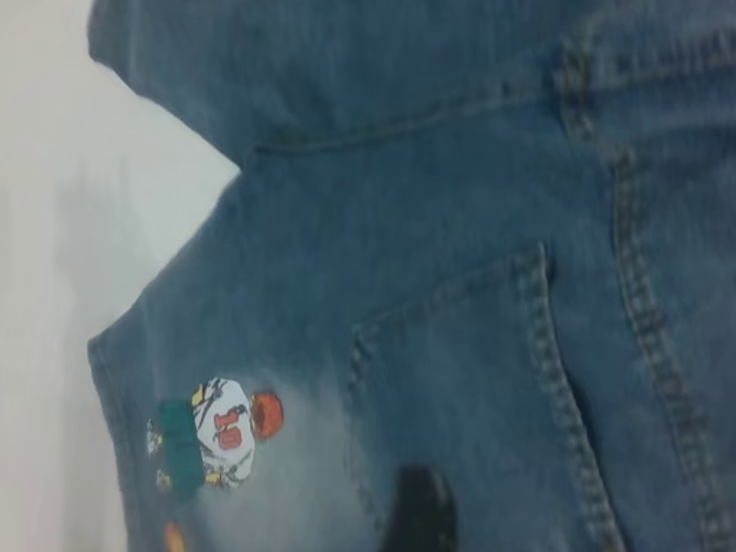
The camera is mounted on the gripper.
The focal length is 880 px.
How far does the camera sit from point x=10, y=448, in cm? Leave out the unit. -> 78.4
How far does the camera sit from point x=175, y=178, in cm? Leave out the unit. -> 55.5
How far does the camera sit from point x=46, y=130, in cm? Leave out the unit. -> 70.6
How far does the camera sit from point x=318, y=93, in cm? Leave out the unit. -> 41.5
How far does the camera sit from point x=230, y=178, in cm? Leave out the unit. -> 49.4
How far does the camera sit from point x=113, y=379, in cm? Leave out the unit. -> 60.5
